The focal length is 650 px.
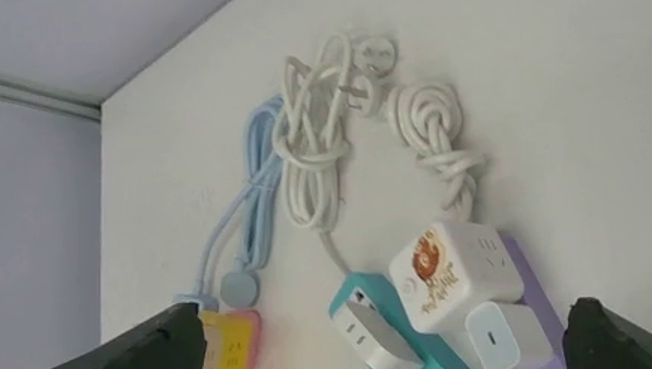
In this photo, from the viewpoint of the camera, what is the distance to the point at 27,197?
95.9 centimetres

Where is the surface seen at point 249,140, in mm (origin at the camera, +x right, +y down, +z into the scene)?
(-76, -44, 668)

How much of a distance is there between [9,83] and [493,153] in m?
0.766

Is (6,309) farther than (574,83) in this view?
Yes

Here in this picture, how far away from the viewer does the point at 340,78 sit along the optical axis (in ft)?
1.892

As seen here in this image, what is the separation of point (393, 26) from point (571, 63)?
0.185 m

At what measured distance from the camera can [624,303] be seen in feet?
1.269

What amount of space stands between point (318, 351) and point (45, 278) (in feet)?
1.731

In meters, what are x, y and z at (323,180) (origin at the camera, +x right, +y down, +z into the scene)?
(-0.002, -0.003, 0.577)

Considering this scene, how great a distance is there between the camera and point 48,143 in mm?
1000

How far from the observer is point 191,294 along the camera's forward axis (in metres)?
0.716

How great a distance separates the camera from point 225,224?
0.686 m

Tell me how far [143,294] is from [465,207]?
49.8cm

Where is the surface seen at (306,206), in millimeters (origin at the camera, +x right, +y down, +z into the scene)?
(-17, 19, 570)

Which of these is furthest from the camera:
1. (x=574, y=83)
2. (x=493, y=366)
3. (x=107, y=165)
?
(x=107, y=165)

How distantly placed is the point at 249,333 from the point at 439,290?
0.282 meters

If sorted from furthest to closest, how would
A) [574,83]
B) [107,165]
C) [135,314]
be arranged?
1. [107,165]
2. [135,314]
3. [574,83]

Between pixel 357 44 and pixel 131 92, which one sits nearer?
pixel 357 44

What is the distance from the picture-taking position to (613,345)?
0.365ft

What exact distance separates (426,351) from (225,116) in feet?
1.321

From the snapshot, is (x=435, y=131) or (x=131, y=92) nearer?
(x=435, y=131)

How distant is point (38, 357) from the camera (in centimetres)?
89.9

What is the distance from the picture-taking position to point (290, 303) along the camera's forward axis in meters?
0.620
